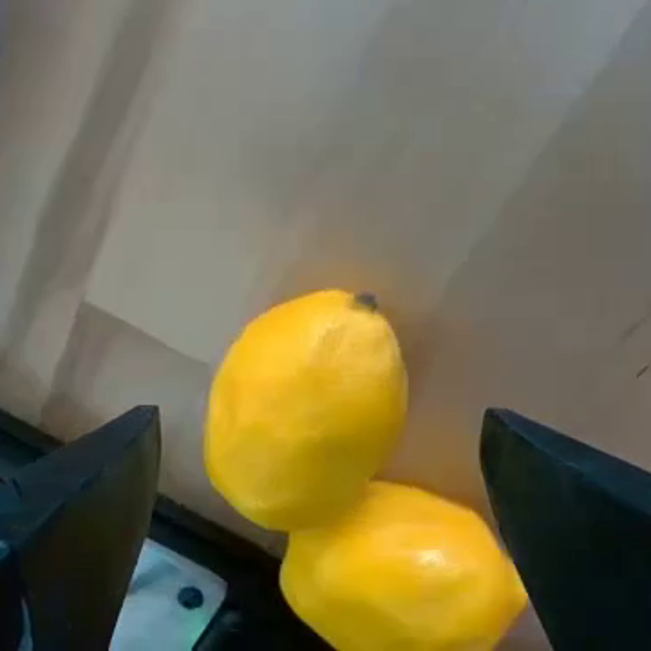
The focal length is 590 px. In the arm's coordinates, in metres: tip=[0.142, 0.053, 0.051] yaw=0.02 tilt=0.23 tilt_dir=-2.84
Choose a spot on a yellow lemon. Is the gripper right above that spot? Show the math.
Yellow lemon: at (310, 386)
Spot straight below the gripper: (347, 353)
Error right in the picture: about -0.008 m
Error up in the picture: about -0.007 m
Picture right, in the arm's axes = (cos(yaw), sin(yaw)) = (cos(0.02), sin(0.02)) = (1.000, 0.020)
Picture up, in the arm's axes = (-sin(yaw), cos(yaw)) = (-0.020, 1.000)
Move = error right * picture right + error up * picture up = -0.008 * (1.000, 0.020) + (-0.007) * (-0.020, 1.000) = (-0.008, -0.007) m
Goal = tip + move = (0.142, 0.053) + (-0.008, -0.007) = (0.134, 0.046) m
Distance to move = sqrt((-0.008)^2 + (-0.007)^2) = 0.011 m
Lined up (within 0.02 m)? 0.011 < 0.02, so yes
